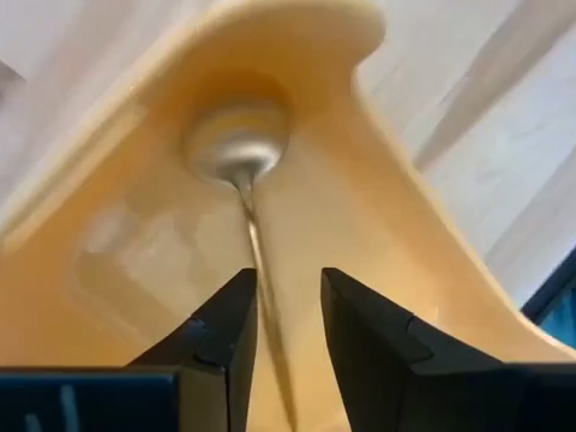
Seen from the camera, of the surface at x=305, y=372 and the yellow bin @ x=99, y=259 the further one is the surface at x=305, y=372.
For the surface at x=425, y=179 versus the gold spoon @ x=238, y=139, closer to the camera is the gold spoon @ x=238, y=139.
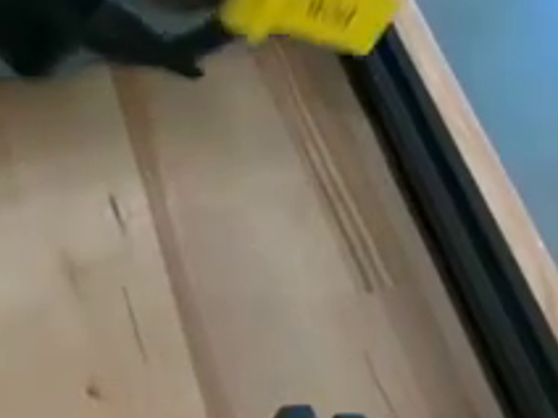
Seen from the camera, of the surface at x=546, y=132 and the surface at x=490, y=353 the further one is the surface at x=546, y=132.
